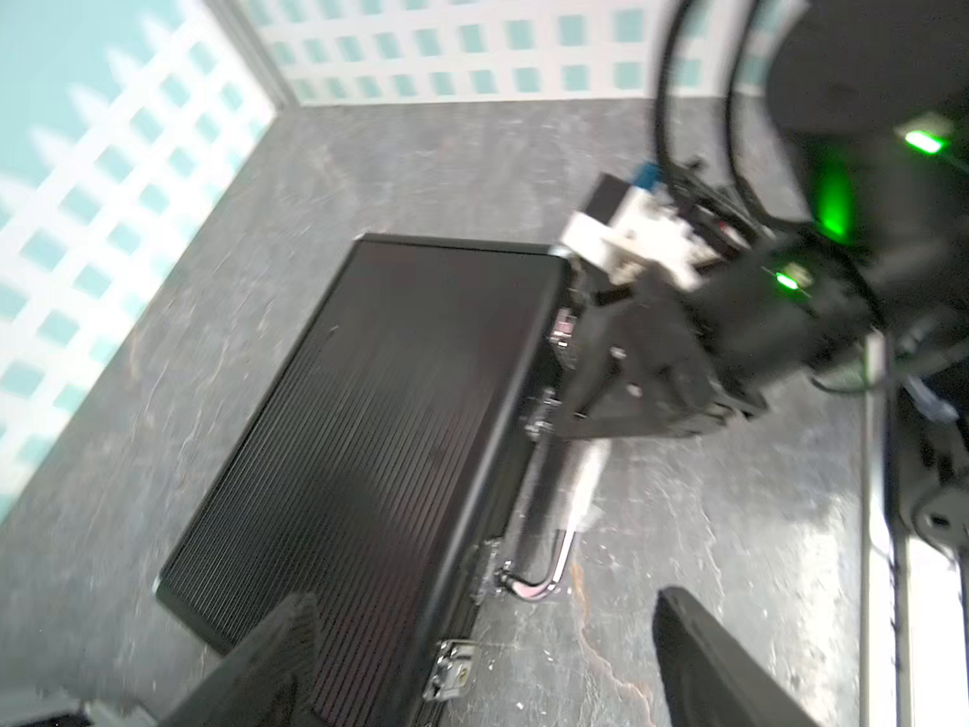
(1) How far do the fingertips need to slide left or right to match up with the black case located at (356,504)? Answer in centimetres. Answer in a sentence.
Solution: The lateral shift required before the jaws line up with the black case located at (356,504) is 7.8 centimetres left.
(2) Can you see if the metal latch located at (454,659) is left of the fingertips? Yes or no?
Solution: yes
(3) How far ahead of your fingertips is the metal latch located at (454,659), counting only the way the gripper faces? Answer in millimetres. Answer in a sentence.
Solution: Measured along the approach axis, the fingertips are short of the metal latch located at (454,659) by 82 millimetres.
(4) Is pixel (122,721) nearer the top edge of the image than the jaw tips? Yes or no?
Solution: No.
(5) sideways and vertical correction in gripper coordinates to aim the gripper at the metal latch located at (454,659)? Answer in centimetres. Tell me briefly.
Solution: Move 1.6 centimetres left and 15.0 centimetres down.
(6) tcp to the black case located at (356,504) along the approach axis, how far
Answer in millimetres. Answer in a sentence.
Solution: Only counting the approach direction, the black case located at (356,504) is forward of the fingertip plane by 140 millimetres.
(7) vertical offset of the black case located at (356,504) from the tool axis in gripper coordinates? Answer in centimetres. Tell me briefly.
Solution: The gripper should go 9.8 centimetres down.
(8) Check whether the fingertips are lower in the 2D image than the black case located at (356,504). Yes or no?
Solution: Yes.
